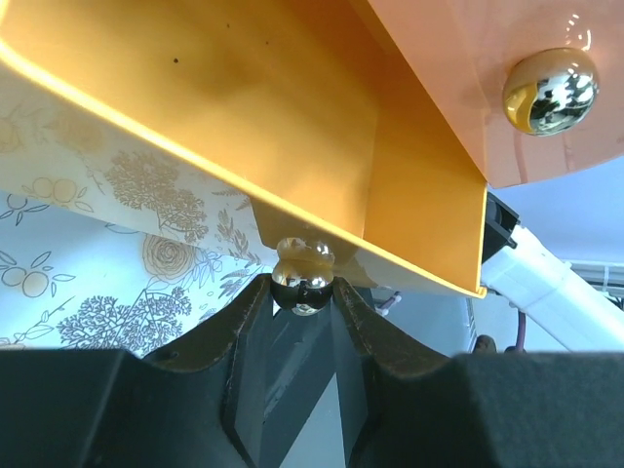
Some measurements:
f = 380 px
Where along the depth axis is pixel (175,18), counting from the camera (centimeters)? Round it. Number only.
16
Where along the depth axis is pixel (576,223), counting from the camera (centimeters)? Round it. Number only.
63
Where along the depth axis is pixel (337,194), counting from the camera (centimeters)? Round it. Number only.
23
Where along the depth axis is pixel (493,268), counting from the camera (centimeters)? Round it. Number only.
38
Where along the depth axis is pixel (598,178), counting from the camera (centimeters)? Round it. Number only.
57
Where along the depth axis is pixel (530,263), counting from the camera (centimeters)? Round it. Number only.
37
